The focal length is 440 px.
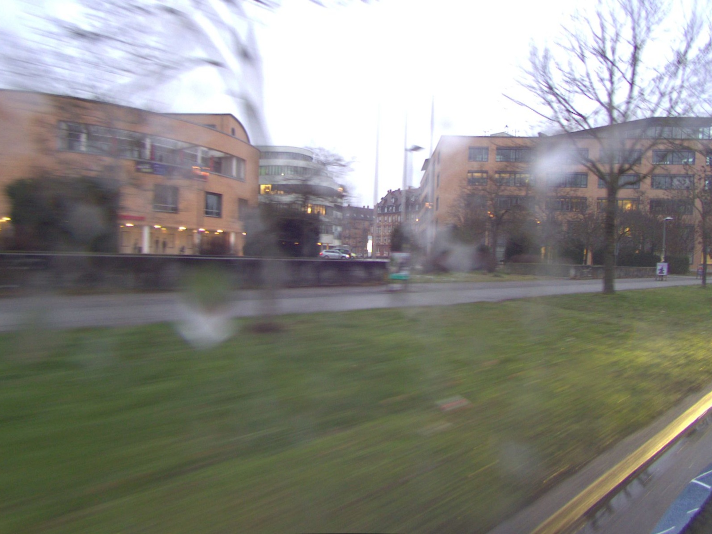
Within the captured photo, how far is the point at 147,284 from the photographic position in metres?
11.2

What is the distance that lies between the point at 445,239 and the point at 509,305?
1841 centimetres

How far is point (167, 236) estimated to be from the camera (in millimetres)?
43875

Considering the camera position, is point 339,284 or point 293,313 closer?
point 293,313

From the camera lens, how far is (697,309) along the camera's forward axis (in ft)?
41.5

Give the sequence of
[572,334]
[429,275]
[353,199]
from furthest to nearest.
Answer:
[429,275] > [353,199] > [572,334]

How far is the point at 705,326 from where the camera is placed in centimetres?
941

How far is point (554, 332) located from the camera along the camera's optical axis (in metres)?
7.96

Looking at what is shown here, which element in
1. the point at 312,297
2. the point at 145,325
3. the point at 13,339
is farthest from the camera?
the point at 312,297

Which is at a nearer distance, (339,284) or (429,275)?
(339,284)

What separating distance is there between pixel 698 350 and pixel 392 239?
20.8 m

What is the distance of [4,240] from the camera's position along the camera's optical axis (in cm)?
1293

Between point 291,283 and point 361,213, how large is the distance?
9205mm

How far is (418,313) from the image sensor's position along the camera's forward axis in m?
8.89

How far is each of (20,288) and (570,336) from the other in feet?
36.6

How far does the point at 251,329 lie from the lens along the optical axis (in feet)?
20.4

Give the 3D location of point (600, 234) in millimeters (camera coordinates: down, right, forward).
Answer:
(-2842, 22138, 40166)

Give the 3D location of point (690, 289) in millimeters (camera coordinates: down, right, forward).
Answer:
(997, 15423, 20532)

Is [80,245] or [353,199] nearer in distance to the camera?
[80,245]

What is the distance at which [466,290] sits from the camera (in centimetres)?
1491

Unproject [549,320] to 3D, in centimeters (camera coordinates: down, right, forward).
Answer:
(107, 402, 923)

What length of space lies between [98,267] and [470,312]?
28.6 ft

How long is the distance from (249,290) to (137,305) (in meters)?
3.66
